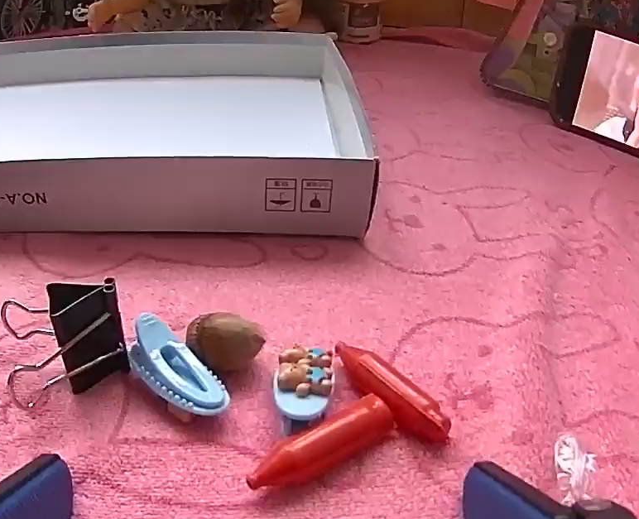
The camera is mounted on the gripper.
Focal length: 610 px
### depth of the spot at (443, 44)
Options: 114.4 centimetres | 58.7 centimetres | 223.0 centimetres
58.7 centimetres

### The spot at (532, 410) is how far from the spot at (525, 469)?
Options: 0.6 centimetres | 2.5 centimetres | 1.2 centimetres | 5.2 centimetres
2.5 centimetres

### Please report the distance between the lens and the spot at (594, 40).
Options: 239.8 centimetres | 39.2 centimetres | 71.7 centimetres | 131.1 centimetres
39.2 centimetres

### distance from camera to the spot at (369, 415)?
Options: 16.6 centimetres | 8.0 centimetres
16.6 centimetres

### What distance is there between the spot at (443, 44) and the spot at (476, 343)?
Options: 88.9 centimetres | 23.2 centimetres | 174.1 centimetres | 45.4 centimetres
45.4 centimetres

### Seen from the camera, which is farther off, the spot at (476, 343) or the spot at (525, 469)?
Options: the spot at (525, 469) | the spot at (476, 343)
the spot at (476, 343)

